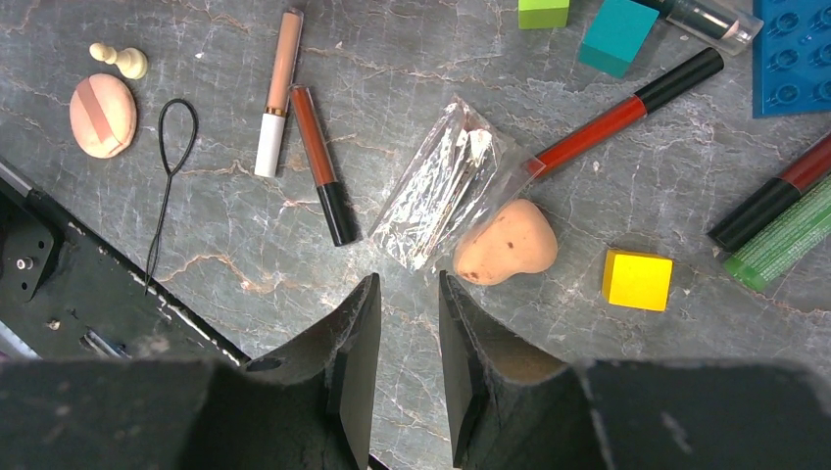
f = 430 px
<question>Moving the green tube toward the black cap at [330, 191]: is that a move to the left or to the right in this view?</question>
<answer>Left.</answer>
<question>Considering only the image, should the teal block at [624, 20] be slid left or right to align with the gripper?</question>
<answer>Left.</answer>
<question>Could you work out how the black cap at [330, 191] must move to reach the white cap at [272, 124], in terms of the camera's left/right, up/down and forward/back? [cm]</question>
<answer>3.8 cm to the left, 4.3 cm up, 0.8 cm forward.</answer>
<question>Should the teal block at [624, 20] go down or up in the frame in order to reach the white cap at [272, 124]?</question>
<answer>Down.</answer>
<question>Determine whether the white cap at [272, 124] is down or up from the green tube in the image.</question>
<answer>Up.</answer>
